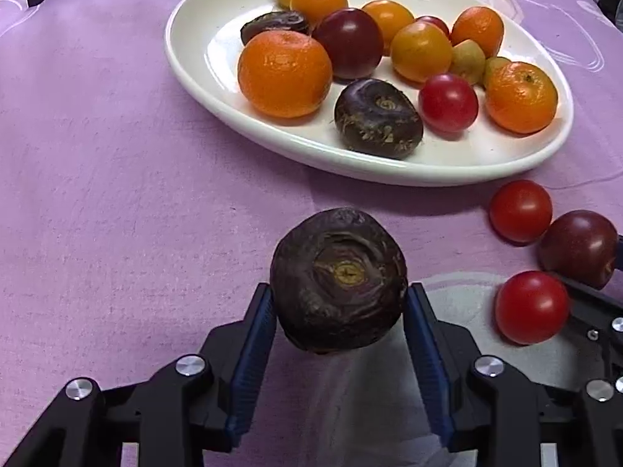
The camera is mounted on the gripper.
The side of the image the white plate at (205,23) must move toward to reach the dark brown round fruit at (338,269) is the right.
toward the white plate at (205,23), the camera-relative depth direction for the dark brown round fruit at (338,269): farther
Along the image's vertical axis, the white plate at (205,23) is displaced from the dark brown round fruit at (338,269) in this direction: up.
